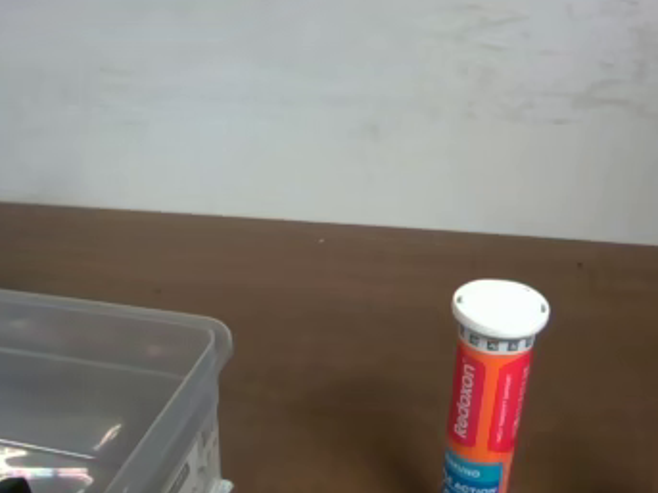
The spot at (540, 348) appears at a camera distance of 43.2 centimetres.
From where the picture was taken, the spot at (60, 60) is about 61.0 centimetres away.
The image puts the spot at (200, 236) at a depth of 60.1 centimetres.
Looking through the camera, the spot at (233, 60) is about 57.8 centimetres away.
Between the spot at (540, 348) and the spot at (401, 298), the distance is 11.5 centimetres.
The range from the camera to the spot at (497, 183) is 58.0 centimetres.
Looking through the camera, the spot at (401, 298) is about 49.6 centimetres away.
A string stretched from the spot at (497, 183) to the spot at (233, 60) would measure 26.8 centimetres.
